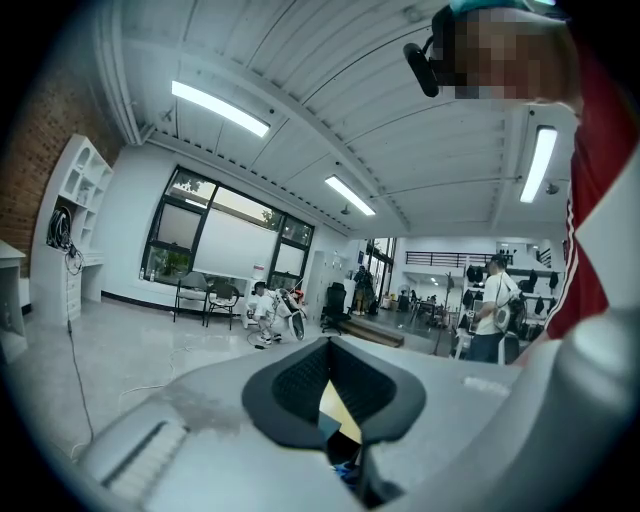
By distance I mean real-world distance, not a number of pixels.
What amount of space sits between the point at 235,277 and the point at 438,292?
21.942ft

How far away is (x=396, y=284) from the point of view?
5.47 m

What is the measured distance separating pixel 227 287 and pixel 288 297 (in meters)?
1.16

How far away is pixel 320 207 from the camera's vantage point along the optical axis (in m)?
3.57

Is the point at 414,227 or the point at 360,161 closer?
the point at 360,161

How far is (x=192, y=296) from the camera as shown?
181.7 cm

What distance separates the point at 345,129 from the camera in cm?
140.2

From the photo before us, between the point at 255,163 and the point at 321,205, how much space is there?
5.562 feet

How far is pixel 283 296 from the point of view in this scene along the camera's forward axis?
2095 millimetres

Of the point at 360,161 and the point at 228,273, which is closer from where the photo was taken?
the point at 360,161

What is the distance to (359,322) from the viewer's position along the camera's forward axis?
3383 mm

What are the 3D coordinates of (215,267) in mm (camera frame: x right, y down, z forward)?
(-2085, 192, 2572)

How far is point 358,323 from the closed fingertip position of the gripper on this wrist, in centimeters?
368.1

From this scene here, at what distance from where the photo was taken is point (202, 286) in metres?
2.06

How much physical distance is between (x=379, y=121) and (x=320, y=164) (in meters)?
1.09

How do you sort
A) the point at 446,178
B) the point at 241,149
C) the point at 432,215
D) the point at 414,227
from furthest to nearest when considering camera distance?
the point at 414,227
the point at 432,215
the point at 241,149
the point at 446,178

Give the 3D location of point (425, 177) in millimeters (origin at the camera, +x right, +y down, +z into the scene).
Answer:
(1468, -1149, 1762)

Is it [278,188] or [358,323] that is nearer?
[278,188]

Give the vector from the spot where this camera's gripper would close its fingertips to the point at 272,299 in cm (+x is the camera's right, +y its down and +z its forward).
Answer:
(-72.3, 54.4, 193.6)

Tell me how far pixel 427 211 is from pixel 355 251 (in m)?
2.67

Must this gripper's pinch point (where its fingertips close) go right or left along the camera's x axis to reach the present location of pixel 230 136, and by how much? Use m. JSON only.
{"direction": "left", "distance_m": 1.359}

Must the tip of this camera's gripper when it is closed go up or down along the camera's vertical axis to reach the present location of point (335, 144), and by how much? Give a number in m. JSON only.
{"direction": "up", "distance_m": 1.378}

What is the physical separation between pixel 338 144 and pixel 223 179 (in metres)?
2.28

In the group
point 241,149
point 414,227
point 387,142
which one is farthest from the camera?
point 414,227

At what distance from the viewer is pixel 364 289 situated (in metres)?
4.37

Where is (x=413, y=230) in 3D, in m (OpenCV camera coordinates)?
(2.145, -0.644, 3.227)

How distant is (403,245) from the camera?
5.54 meters
